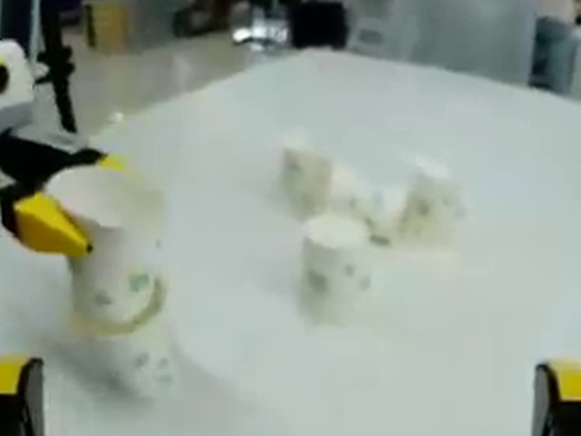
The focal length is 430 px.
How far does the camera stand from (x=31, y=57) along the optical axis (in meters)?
0.59

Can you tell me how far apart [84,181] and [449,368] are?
0.991ft

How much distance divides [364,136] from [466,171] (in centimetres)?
18.6

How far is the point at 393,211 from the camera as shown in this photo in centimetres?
43.6

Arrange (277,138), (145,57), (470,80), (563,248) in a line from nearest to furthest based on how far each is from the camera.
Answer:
(563,248), (277,138), (470,80), (145,57)

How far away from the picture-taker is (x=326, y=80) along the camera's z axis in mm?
998

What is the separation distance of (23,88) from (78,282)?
0.14 metres

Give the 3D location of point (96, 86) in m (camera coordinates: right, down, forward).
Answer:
(-1.907, -1.264, 3.783)

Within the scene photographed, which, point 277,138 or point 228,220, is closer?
point 228,220

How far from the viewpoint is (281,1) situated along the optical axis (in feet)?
14.85

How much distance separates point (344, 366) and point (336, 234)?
10.8cm

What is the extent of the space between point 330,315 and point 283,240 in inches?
4.94

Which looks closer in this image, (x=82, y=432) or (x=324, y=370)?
(x=82, y=432)

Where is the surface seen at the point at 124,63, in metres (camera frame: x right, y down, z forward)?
(-1.871, -1.712, 4.382)

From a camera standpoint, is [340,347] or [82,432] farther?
[340,347]

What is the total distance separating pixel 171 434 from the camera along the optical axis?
27.7cm

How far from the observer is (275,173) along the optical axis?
60.3 centimetres

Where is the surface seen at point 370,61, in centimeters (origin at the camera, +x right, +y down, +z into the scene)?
(23.1, -44.2, 115.7)

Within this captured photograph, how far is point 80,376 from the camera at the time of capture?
1.027 ft

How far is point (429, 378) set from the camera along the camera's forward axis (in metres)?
0.32

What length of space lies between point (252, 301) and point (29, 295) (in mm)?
237

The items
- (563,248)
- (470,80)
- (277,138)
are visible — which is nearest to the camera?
(563,248)

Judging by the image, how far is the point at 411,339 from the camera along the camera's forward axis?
0.35m
